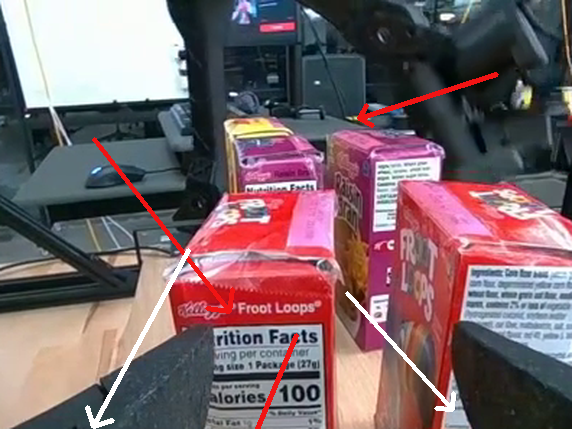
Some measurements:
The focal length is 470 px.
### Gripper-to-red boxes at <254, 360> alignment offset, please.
Left by 0.020 meters, down by 0.012 meters.

